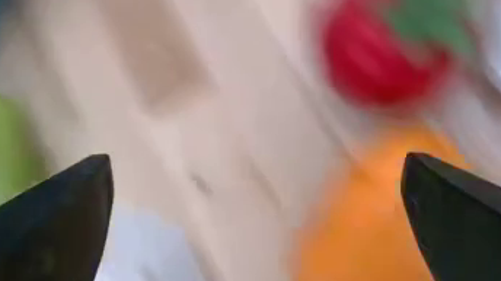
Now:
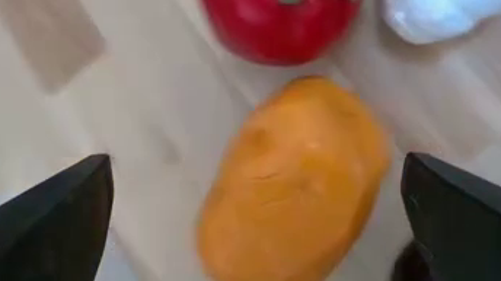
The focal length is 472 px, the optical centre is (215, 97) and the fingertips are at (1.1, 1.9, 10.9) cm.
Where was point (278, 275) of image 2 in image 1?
out of view
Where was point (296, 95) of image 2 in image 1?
[394, 140]
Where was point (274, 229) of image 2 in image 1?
[375, 261]
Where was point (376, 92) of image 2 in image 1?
[474, 143]
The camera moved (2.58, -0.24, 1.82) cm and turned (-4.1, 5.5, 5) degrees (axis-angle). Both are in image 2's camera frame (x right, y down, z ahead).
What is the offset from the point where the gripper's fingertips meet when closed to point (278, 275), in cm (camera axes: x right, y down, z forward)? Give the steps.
Same point in image 1: out of view, so can't triangulate
Depth: about 17.1 cm
Right of the camera = (x - centre x) * depth / focal length = (278 - 215) * 17.1 / 472 = 2.3 cm
Down from the camera = (y - centre y) * depth / focal length = (275 - 97) * 17.1 / 472 = 6.4 cm
From the fingertips = (right, down, depth) - fingertips = (2.3, 6.4, 17.1) - (1.1, 1.9, 10.9) = (1.2, 4.5, 6.2) cm
Between the fingers? no
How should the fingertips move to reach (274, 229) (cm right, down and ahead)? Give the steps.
Same point in image 1: (375, 261)
Lens distortion: small
Corrected for the turn = (375, 261) rotated by (4.1, -5.5, -5) degrees = (335, 208)
Shift in x = 335 - 274 = 61 px
Pixels from centre = 335 - 215 = 120 px
Depth = (focal length * move right - pixels from centre * move ahead) / shift = (472 * 2.58 - 120 * 1.82) / 61 = (1217.76 - 218.4) / 61 = 999.36 / 61 = 16.4 cm
Right of the camera = (x - centre x) * depth / focal length = (274 - 215) * 16.4 / 472 = 2.0 cm
Down from the camera = (y - centre y) * depth / focal length = (229 - 97) * 16.4 / 472 = 4.6 cm
From the fingertips = (right, down, depth) - fingertips = (2.0, 4.6, 16.4) - (1.1, 1.9, 10.9) = (0.9, 2.7, 5.5) cm
Between the fingers? no
